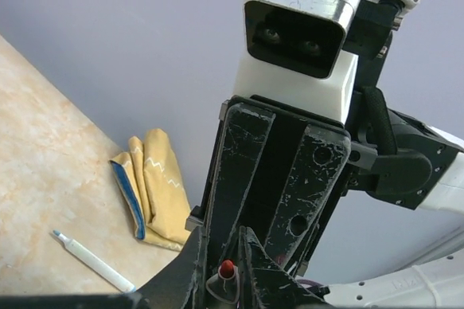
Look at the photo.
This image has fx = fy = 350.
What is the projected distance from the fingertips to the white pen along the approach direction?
4.3 inches.
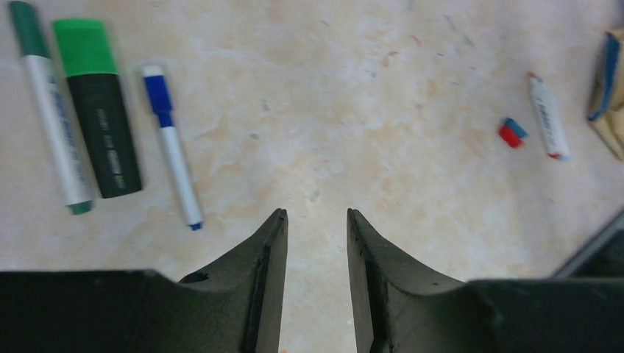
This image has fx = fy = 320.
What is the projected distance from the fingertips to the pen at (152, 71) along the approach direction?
4.2 inches.
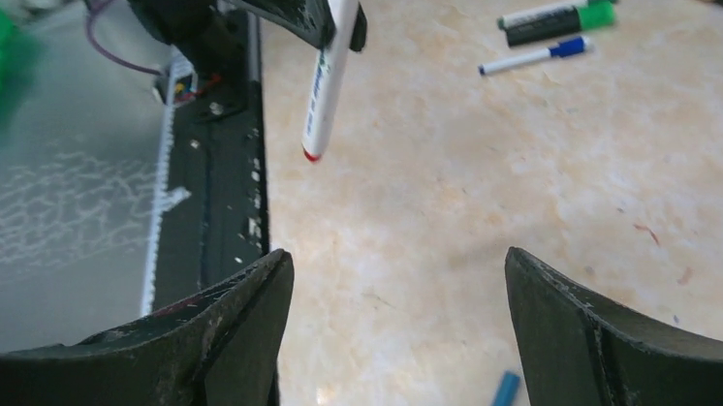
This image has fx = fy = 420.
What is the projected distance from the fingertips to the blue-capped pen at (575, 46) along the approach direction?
11.8 inches.
